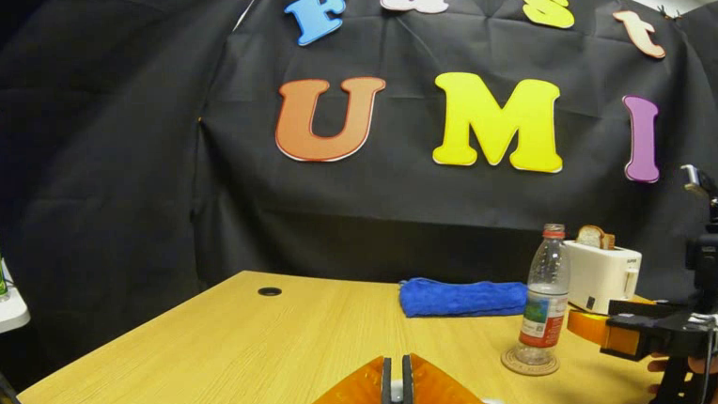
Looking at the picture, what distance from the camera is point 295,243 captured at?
30.44 inches

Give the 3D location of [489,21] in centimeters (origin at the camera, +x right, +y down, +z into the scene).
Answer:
(37.9, -68.2, 73.4)

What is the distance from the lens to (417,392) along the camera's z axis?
0.095m

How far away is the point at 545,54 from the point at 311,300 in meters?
1.000

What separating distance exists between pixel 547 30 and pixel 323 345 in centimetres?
114.6

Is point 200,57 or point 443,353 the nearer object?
point 443,353

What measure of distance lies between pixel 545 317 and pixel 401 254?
43.9cm

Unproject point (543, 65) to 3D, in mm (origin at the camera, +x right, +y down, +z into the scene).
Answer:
(520, -489, 685)

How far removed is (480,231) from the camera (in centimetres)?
68.2

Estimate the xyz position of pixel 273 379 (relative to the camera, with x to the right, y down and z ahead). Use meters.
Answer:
(-0.108, 0.225, 0.280)

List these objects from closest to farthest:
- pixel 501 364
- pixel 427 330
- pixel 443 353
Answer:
pixel 501 364 → pixel 443 353 → pixel 427 330

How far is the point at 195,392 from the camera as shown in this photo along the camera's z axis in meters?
0.223

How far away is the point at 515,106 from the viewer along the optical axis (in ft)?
2.271

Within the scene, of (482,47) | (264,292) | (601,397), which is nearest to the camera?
(601,397)

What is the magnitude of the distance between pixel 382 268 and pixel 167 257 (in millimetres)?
595

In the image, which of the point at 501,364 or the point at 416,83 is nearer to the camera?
the point at 501,364

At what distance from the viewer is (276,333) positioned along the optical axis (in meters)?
0.409

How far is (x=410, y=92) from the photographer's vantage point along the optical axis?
767mm

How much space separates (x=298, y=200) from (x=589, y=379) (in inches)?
29.42

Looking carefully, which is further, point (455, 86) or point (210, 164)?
point (210, 164)

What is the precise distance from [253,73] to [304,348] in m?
0.882

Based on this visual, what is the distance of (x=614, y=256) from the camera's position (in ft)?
1.397

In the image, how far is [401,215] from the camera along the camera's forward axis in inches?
28.33
